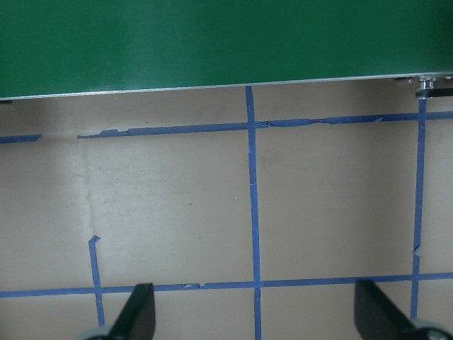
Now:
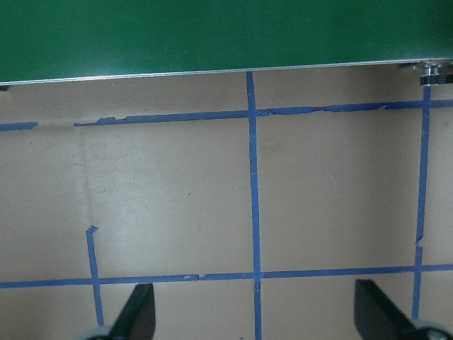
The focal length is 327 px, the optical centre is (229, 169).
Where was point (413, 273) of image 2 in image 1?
[410, 282]
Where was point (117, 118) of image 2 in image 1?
[119, 130]
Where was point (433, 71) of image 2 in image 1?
[428, 84]
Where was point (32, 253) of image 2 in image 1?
[36, 262]
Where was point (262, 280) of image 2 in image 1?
[262, 288]
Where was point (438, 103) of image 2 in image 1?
[434, 115]
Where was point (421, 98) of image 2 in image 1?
[417, 111]
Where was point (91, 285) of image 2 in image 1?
[94, 294]
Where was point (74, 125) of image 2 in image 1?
[77, 137]
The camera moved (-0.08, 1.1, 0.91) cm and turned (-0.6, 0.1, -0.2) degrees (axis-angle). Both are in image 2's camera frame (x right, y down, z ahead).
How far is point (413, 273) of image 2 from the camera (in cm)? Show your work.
In image 1: (410, 282)
Lens distortion: small
With the camera's turn undone = (410, 282) rotated by (0.6, -0.1, 0.2) degrees = (408, 279)
Disparity in y = 279 - 273 = 6 px, too small to triangulate
Estimated depth: about 48.9 cm
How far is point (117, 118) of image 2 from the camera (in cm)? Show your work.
In image 1: (119, 130)
Lens distortion: small
With the camera's turn undone = (119, 130) rotated by (0.6, -0.1, 0.2) degrees = (118, 126)
Disparity in y = 126 - 118 = 8 px, too small to triangulate
Estimated depth: about 45.7 cm
